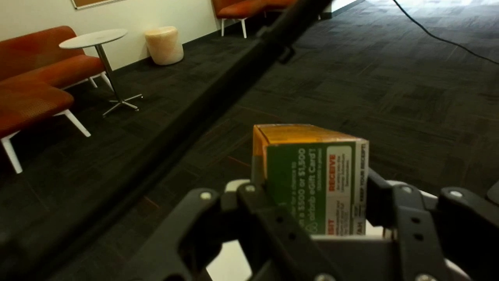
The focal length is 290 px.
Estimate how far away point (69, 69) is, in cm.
308.1
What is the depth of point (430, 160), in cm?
173.7
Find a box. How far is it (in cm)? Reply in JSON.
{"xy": [296, 176], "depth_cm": 13.6}
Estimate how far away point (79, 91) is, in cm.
382.6
